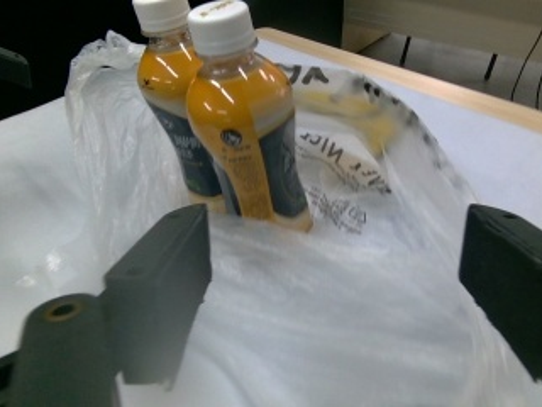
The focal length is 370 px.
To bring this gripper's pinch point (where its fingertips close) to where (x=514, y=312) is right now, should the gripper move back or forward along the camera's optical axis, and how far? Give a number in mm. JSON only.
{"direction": "back", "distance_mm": 38}

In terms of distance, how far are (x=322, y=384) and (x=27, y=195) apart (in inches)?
13.23

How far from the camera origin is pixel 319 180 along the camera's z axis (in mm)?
310

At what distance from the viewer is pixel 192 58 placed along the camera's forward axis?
223 mm

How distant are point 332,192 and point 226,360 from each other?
0.149 metres

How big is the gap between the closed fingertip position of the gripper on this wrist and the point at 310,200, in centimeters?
18.7

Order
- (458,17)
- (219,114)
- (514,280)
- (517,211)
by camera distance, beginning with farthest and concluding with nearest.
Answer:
1. (458,17)
2. (517,211)
3. (219,114)
4. (514,280)

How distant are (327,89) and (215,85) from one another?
4.89 inches

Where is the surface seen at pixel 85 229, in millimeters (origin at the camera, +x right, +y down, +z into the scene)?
(-158, 23, 329)

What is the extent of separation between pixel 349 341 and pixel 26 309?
0.230 metres

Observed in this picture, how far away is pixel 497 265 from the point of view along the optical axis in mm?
78

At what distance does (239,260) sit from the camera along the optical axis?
241 millimetres

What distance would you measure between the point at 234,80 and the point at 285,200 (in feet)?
0.268

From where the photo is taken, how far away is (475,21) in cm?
128.2

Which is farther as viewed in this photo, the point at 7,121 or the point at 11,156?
the point at 7,121

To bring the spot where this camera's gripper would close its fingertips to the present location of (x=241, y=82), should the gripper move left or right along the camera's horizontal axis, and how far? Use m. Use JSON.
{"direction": "left", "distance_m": 0.033}

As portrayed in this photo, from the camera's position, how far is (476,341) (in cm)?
20.0

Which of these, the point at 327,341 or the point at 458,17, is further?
the point at 458,17

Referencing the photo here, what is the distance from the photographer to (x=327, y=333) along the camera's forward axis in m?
0.219

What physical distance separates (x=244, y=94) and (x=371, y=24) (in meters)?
1.657

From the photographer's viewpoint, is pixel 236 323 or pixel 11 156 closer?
pixel 236 323

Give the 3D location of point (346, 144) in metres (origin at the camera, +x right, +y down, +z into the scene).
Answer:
(0.064, -0.049, 0.306)

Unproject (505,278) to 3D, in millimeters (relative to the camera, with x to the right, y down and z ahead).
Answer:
(51, 16, 75)

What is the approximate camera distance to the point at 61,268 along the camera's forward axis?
0.300 metres

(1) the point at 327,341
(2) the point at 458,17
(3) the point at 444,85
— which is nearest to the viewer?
(1) the point at 327,341

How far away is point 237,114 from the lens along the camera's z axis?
0.183m

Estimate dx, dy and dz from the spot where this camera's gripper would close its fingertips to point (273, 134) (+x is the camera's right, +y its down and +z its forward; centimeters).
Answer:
(-1.7, -4.3, 8.4)
